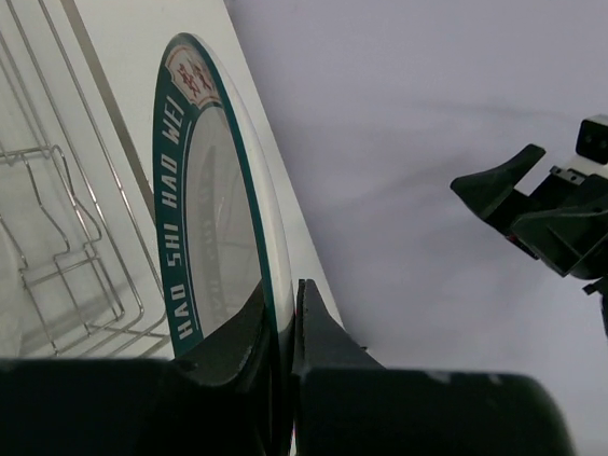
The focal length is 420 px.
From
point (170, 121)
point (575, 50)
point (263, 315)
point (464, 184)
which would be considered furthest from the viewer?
point (575, 50)

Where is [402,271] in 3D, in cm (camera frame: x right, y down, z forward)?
(18.1, 7.9, 77.3)

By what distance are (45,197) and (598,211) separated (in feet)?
1.654

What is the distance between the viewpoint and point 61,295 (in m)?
0.385

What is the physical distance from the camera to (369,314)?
0.835m

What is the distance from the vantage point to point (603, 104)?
563mm

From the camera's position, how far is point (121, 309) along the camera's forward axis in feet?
1.422

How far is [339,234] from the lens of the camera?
2.638 ft

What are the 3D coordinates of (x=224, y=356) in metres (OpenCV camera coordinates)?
(-0.015, 0.024, 0.078)

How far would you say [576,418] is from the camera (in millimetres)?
723

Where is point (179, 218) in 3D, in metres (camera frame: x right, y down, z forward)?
(-0.068, -0.005, 0.232)

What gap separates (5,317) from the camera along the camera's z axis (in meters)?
0.301

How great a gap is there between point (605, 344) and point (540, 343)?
9.2cm

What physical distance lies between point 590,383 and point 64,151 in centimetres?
83.8

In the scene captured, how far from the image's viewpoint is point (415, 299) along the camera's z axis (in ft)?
2.560

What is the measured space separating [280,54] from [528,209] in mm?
492

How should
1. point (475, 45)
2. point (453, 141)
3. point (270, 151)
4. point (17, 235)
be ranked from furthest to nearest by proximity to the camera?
point (270, 151), point (453, 141), point (475, 45), point (17, 235)

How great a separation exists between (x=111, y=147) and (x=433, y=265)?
0.546 metres

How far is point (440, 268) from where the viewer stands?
74.2cm

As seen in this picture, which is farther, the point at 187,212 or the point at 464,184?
the point at 464,184

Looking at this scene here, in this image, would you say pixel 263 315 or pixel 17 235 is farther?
pixel 17 235

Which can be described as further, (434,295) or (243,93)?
(434,295)

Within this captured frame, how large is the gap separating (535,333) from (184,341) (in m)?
0.669
